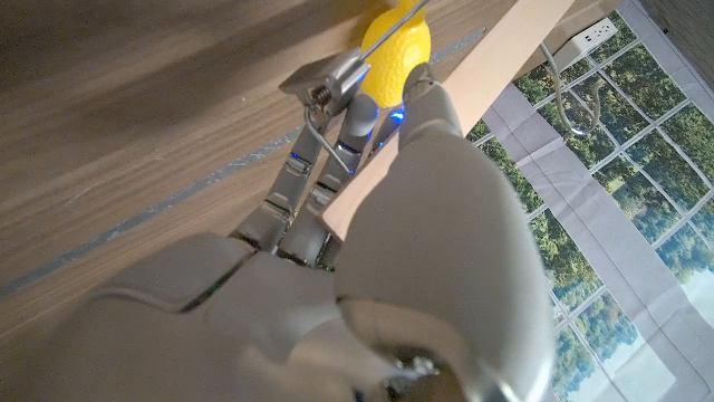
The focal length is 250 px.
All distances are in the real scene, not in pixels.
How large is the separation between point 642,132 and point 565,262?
42.6 cm

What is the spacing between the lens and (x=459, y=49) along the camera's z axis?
0.34m

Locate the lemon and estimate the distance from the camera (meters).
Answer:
(397, 45), 0.195 meters

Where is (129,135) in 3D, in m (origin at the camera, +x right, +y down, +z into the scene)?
(-0.160, -0.048, 0.172)

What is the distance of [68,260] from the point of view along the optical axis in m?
0.25

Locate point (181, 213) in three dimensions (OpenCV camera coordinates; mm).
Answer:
(-211, 4, 290)

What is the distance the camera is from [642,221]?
0.58m

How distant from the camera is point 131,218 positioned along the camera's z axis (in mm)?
246

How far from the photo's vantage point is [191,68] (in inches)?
6.21

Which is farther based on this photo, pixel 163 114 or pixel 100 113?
pixel 163 114

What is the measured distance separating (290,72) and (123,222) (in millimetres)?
217

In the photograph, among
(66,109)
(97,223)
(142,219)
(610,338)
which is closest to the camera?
(66,109)

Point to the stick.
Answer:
(490, 67)

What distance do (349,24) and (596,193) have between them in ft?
2.31

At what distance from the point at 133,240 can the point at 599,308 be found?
0.82 metres

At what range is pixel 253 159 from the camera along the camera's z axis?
0.919 feet

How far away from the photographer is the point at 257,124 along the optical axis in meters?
0.24

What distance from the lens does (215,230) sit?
386 mm

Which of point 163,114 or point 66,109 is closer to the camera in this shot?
point 66,109
